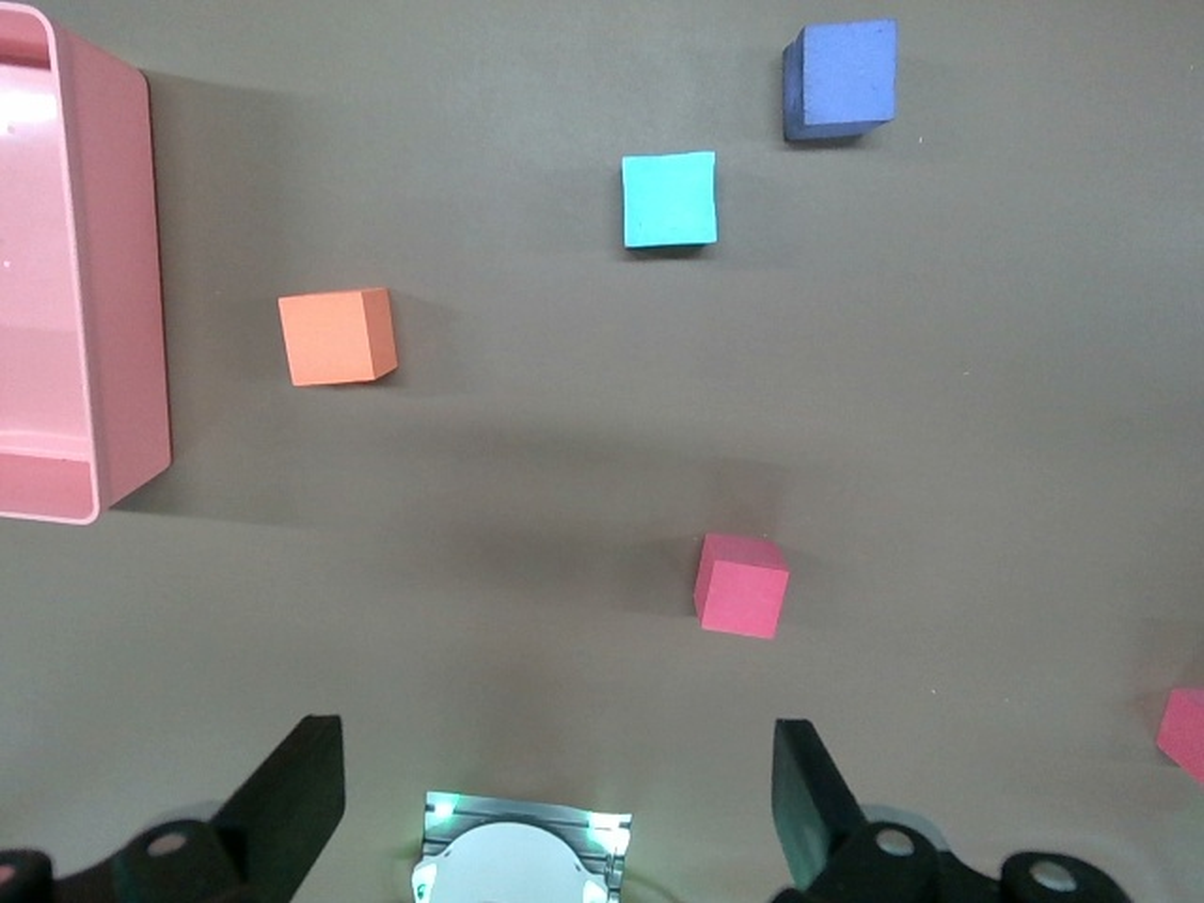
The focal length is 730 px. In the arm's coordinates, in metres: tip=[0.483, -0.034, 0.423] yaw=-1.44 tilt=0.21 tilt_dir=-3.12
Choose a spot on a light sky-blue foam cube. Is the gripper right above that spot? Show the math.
Light sky-blue foam cube: at (666, 189)
Where the gripper would land: (606, 378)
Offset right in the image ≈ 0.044 m
Offset up in the image ≈ 0.136 m
Image right, in the arm's axes = (cos(yaw), sin(yaw)) = (cos(-1.44), sin(-1.44)) = (0.130, -0.991)
Image up, in the arm's axes = (-sin(yaw), cos(yaw)) = (0.991, 0.130)
Move = offset right * image right + offset up * image up = 0.044 * (0.130, -0.991) + 0.136 * (0.991, 0.130) = (0.140, -0.026) m
Goal = tip + move = (0.483, -0.034) + (0.140, -0.026) = (0.623, -0.060) m
Length of the move = sqrt(0.140^2 + (-0.026)^2) = 0.142 m
Lined up (within 0.02 m)? 0.142 >= 0.02, so no
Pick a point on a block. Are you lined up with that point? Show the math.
Block: at (341, 339)
Where the gripper would land: (606, 378)
Offset right in the image ≈ -0.183 m
Offset up in the image ≈ 0.042 m
Image right, in the arm's axes = (cos(yaw), sin(yaw)) = (cos(-1.44), sin(-1.44)) = (0.130, -0.991)
Image up, in the arm's axes = (-sin(yaw), cos(yaw)) = (0.991, 0.130)
Move = offset right * image right + offset up * image up = -0.183 * (0.130, -0.991) + 0.042 * (0.991, 0.130) = (0.018, 0.187) m
Goal = tip + move = (0.483, -0.034) + (0.018, 0.187) = (0.501, 0.153) m
Length of the move = sqrt(0.018^2 + 0.187^2) = 0.188 m
Lined up (within 0.02 m)? 0.188 >= 0.02, so no
